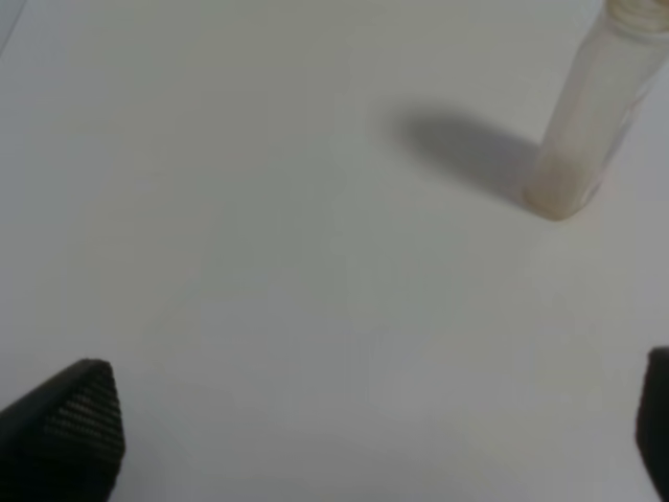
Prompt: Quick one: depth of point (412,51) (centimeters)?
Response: I'd say 50.7 centimeters.

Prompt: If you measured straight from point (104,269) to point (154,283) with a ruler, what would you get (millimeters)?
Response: Around 31 millimeters, point to point.

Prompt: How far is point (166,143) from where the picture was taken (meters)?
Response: About 0.432 meters.

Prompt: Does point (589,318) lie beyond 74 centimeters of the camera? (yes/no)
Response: No

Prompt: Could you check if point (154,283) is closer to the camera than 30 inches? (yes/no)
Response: Yes

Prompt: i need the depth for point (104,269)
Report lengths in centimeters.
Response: The camera is 36.1 centimeters from point (104,269).

